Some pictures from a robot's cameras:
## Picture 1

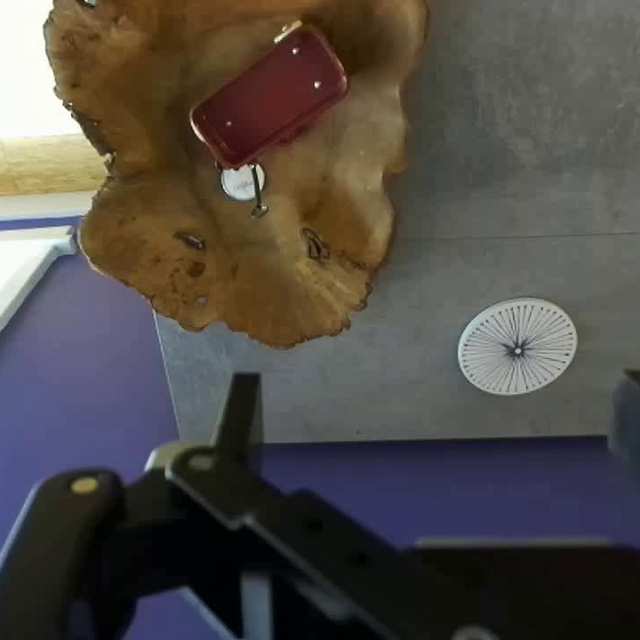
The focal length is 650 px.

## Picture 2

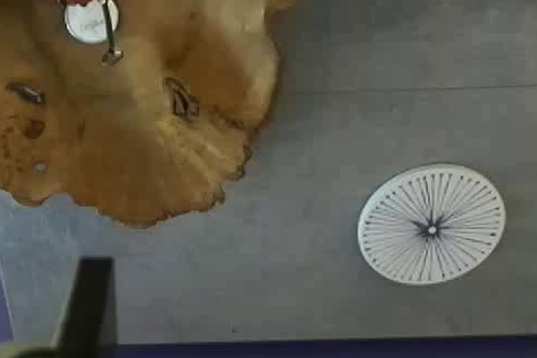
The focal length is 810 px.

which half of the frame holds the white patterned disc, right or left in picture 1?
right
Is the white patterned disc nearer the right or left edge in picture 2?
right
